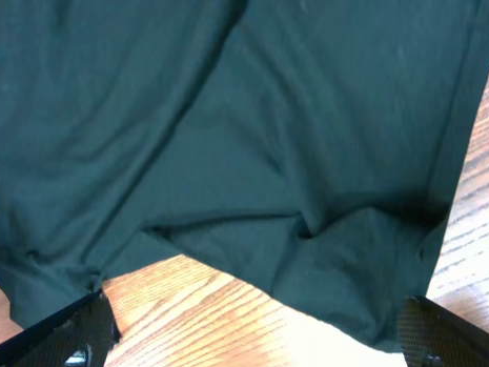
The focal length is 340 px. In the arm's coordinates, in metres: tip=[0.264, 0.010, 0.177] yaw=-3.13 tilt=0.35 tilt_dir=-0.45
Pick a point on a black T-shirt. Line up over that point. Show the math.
Black T-shirt: pixel (232, 133)
Going straight down, the gripper lands at: (329, 170)
Offset right in the image ~ -0.082 m
Offset up in the image ~ 0.026 m
Image right, in the arm's axes = (cos(yaw), sin(yaw)) = (cos(-3.13), sin(-3.13)) = (-1.000, -0.012)
Image up, in the arm's axes = (-sin(yaw), cos(yaw)) = (0.012, -1.000)
Move = offset right * image right + offset up * image up = -0.082 * (-1.000, -0.012) + 0.026 * (0.012, -1.000) = (0.082, -0.025) m
Goal = tip + move = (0.264, 0.010) + (0.082, -0.025) = (0.346, -0.015) m
Length of the move = sqrt(0.082**2 + (-0.025)**2) = 0.086 m
Lined up before the move (within 0.02 m)? 0.086 >= 0.02, so no
